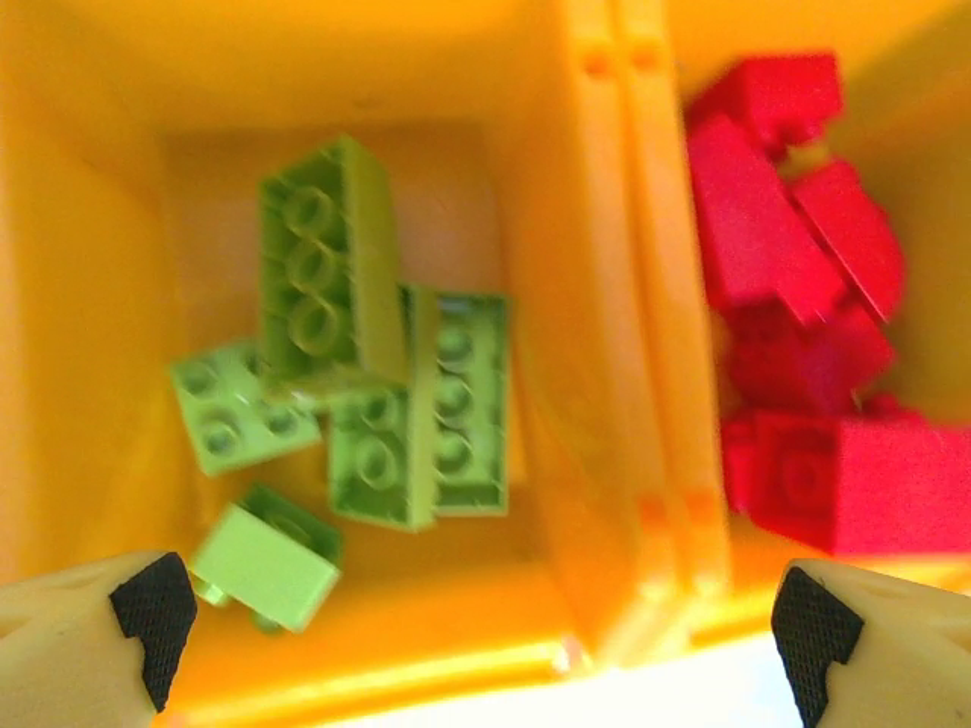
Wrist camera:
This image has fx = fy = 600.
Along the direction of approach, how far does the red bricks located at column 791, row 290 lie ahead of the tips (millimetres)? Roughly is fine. About 91 mm, forward only.
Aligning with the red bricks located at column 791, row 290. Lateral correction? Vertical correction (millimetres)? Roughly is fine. That's 87 mm right and 19 mm up.
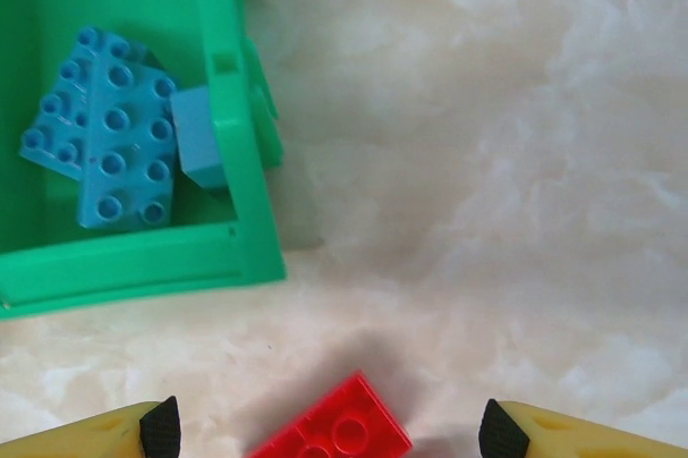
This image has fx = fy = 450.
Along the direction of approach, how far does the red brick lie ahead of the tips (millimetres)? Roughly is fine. About 44 mm, forward only.
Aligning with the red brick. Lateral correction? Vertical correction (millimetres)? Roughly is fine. That's 4 mm left and 62 mm down.
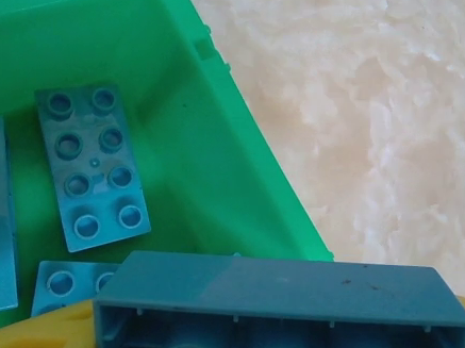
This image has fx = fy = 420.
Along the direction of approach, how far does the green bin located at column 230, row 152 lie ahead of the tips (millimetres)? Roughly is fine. About 59 mm, forward only.
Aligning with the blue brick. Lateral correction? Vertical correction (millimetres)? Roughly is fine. That's 1 mm right and 21 mm up.
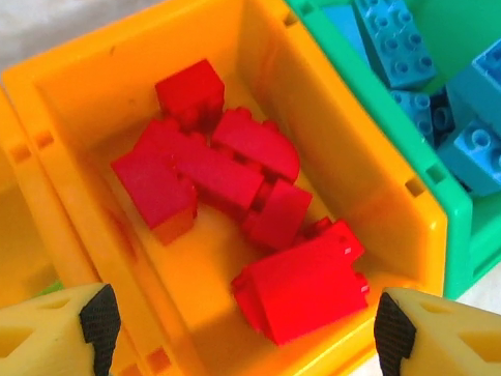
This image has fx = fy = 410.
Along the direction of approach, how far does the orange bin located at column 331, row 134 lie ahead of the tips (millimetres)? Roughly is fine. About 100 mm, forward only.
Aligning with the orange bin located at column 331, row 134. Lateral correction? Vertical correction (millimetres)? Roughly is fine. That's 38 mm right and 1 mm up.
